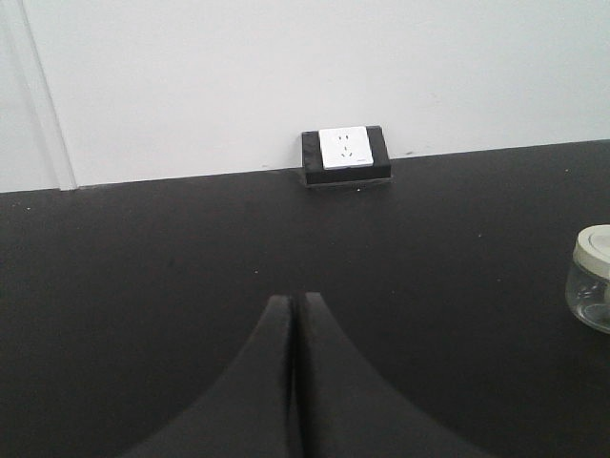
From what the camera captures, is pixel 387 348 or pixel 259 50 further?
pixel 259 50

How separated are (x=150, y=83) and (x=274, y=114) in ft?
0.710

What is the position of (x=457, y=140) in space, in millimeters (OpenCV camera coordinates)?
(304, -122, 888)

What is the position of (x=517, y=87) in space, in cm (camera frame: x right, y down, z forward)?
(39.7, -21.2, 84.8)

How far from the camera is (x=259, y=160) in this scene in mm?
881

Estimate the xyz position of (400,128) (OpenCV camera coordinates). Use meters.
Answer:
(0.195, -0.143, 0.870)

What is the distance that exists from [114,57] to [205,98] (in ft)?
0.513

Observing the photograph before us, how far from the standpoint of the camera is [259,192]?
79.3 cm

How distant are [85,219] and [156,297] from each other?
0.275 metres

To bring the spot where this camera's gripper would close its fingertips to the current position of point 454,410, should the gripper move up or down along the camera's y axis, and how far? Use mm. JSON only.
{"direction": "down", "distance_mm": 134}

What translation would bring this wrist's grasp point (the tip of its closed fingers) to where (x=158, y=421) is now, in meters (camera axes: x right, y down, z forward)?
(-0.113, 0.147, 0.267)

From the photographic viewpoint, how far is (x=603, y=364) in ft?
1.330

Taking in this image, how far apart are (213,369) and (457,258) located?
1.034ft

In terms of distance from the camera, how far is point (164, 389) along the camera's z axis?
0.417 m

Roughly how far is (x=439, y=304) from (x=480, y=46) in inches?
20.41

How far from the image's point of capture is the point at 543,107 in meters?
0.868

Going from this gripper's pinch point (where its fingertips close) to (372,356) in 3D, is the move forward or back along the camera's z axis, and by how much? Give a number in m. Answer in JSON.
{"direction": "forward", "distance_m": 0.316}

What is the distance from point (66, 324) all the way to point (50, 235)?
0.240m

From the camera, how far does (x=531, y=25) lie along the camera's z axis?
2.621 ft

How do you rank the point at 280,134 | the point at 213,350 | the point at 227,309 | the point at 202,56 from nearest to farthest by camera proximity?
the point at 213,350
the point at 227,309
the point at 202,56
the point at 280,134

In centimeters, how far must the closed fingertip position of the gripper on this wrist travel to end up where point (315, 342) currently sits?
3.0

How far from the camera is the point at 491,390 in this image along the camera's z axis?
1.281 ft

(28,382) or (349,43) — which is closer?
(28,382)

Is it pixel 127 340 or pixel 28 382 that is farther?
pixel 127 340

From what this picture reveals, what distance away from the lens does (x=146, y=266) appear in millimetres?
601

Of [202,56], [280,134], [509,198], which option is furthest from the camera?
[280,134]

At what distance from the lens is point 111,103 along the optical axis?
2.650 feet
